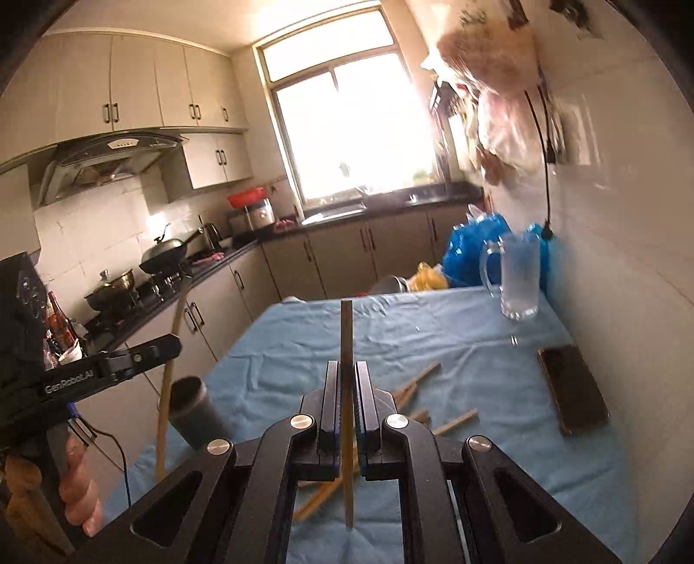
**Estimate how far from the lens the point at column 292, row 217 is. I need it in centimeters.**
Roughly 211.4 cm.

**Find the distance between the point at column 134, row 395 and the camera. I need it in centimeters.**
It's about 77.0 cm away.

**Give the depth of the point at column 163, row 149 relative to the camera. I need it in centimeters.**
The depth is 107.7 cm.

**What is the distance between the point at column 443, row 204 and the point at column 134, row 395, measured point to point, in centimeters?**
It's about 173.3 cm.

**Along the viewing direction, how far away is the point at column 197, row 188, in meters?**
Approximately 1.485 m.

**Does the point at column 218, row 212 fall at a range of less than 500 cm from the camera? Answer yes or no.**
yes

